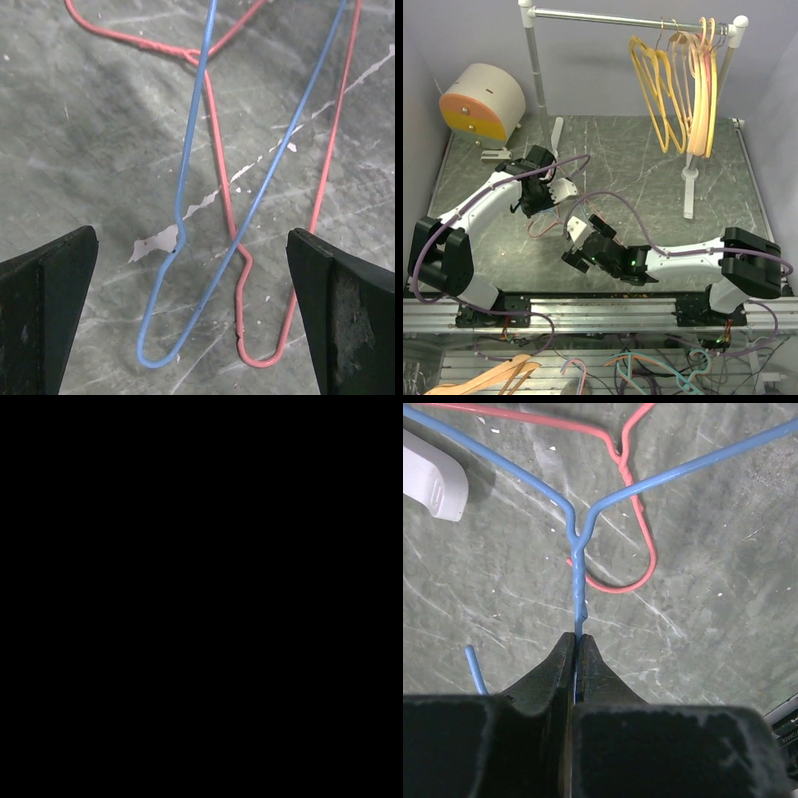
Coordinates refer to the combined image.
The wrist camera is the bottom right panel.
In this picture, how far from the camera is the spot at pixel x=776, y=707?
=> Estimated at 29.7 cm.
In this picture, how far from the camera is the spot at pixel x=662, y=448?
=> Estimated at 17.9 cm.
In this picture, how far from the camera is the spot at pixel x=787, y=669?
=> Estimated at 26.7 cm.
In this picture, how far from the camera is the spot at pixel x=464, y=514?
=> Estimated at 22.0 cm.
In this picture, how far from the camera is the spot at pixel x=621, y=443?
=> Estimated at 18.0 cm.
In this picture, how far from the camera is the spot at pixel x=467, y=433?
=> Estimated at 18.7 cm.
